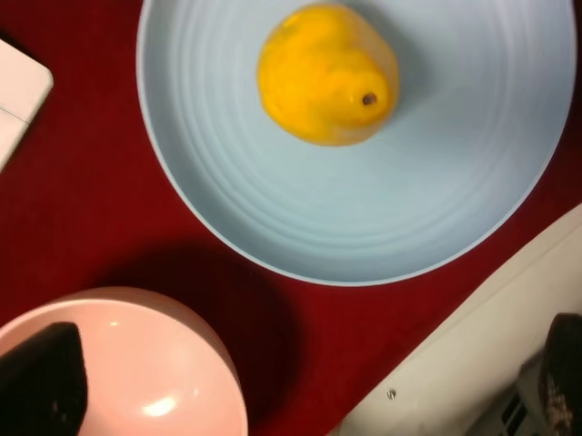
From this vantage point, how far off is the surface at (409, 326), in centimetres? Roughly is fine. 36 cm
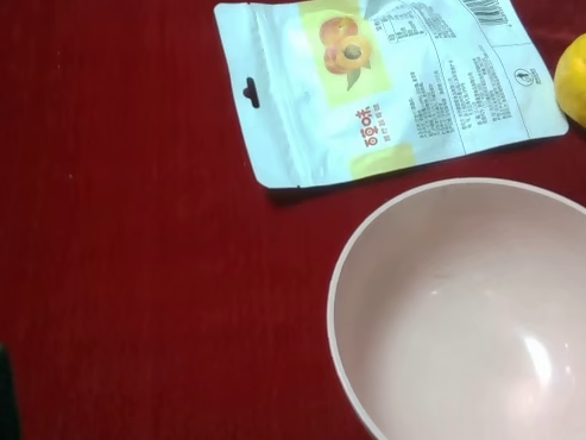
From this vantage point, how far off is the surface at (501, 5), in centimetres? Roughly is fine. 49 cm
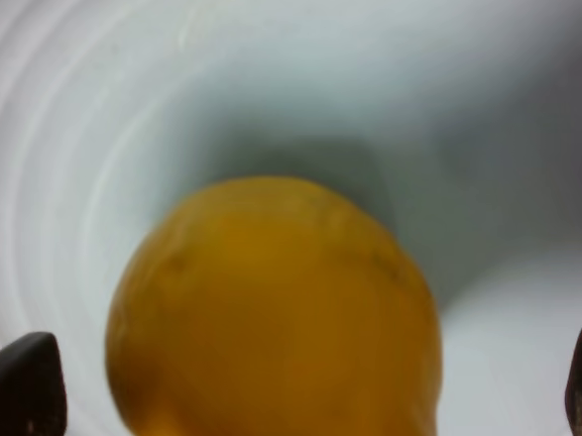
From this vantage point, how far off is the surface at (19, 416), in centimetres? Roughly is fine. 9 cm
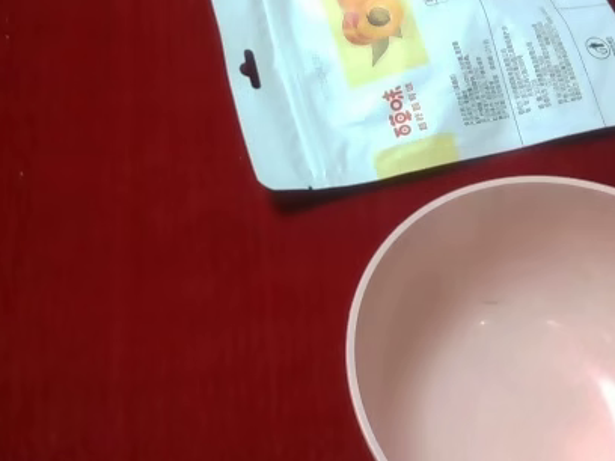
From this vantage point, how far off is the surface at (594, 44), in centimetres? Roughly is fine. 46 cm
